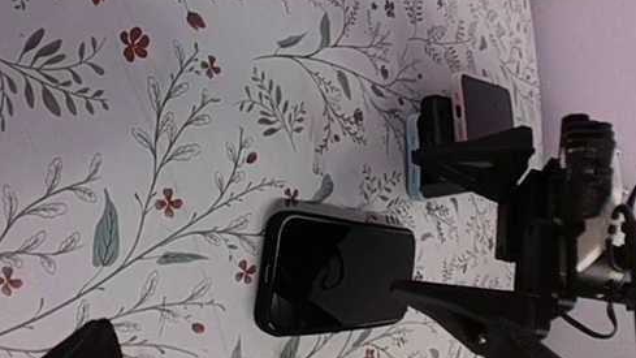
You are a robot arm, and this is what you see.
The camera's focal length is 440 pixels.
### To get my fingers lined up with the ringed black phone at column 329, row 268, which way and how far do I move sideways?
Right by 1.9 cm

### Camera-to-ringed black phone at column 329, row 268 range?
27.4 cm

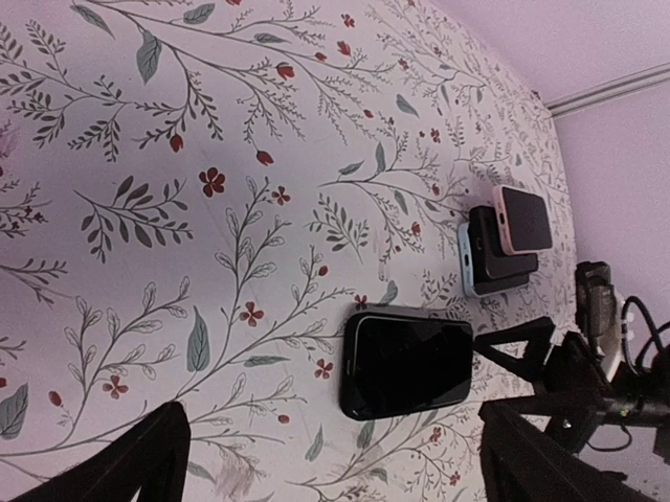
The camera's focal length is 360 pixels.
### To get my fingers lined up with the ringed black phone at column 405, row 365, which way and how far do I move sideways?
Right by 5.4 cm

### Camera-to-ringed black phone at column 405, row 365 range?
25.3 cm

